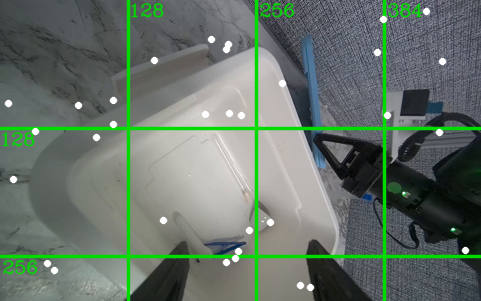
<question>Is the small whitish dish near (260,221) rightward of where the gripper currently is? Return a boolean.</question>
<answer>true</answer>
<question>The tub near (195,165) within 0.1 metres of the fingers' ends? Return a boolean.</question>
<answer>false</answer>
